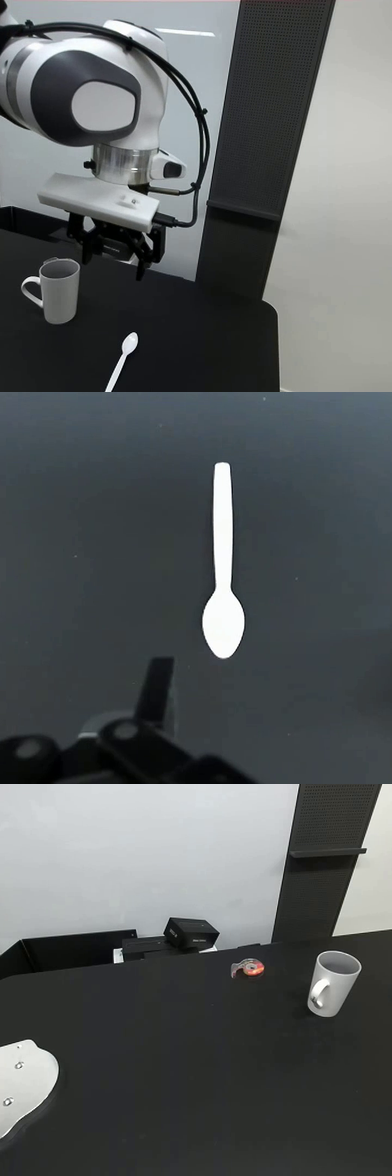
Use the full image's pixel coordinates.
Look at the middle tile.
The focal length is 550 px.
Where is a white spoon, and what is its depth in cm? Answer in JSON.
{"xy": [222, 560], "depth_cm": 40.7}
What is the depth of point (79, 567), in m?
0.402
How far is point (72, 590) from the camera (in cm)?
41.0
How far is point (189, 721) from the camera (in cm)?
46.7
